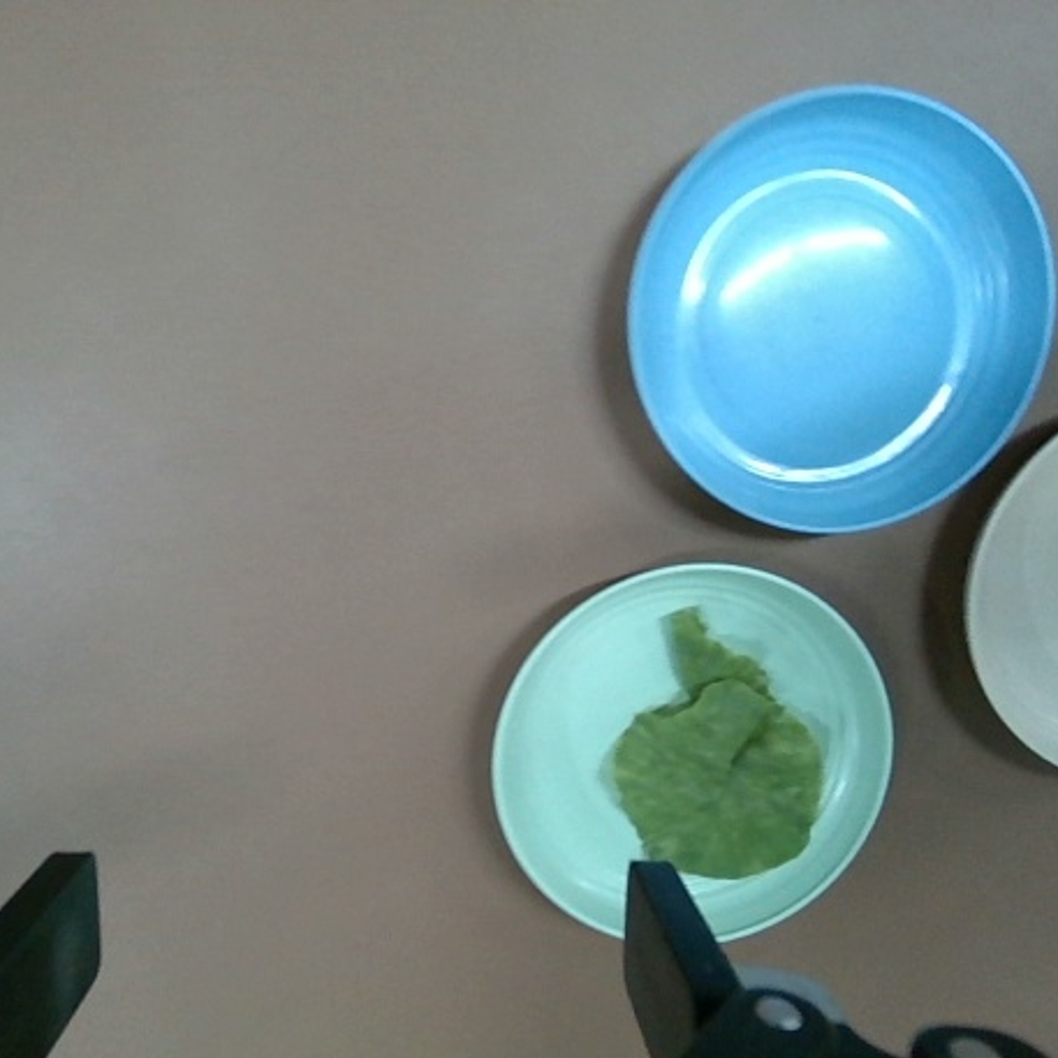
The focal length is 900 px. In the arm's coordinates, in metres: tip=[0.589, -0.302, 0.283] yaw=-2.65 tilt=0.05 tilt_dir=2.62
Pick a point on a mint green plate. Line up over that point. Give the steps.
Mint green plate: at (600, 670)
Spot straight below the gripper: (382, 613)
Error right in the picture ≈ 0.110 m
Error up in the picture ≈ -0.030 m
Picture right, in the arm's axes = (cos(yaw), sin(yaw)) = (cos(-2.65), sin(-2.65)) = (-0.882, -0.472)
Picture up, in the arm's axes = (-sin(yaw), cos(yaw)) = (0.472, -0.882)
Move = error right × picture right + error up × picture up = 0.110 × (-0.882, -0.472) + (-0.030) × (0.472, -0.882) = (-0.111, -0.025) m
Goal = tip + move = (0.589, -0.302) + (-0.111, -0.025) = (0.478, -0.327) m
Length of the move = √((-0.111)² + (-0.025)²) = 0.114 m
Lined up before moving (within 0.02 m)? 0.114 ≥ 0.02, so no
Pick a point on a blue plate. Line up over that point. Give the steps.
Blue plate: at (841, 295)
Spot straight below the gripper: (382, 613)
Error right in the picture ≈ 0.223 m
Error up in the picture ≈ 0.152 m
Picture right, in the arm's axes = (cos(yaw), sin(yaw)) = (cos(-2.65), sin(-2.65)) = (-0.882, -0.472)
Picture up, in the arm's axes = (-sin(yaw), cos(yaw)) = (0.472, -0.882)
Move = error right × picture right + error up × picture up = 0.223 × (-0.882, -0.472) + 0.152 × (0.472, -0.882) = (-0.125, -0.239) m
Goal = tip + move = (0.589, -0.302) + (-0.125, -0.239) = (0.464, -0.541) m
Length of the move = √((-0.125)² + (-0.239)²) = 0.270 m
Lined up before moving (within 0.02 m)? 0.270 ≥ 0.02, so no
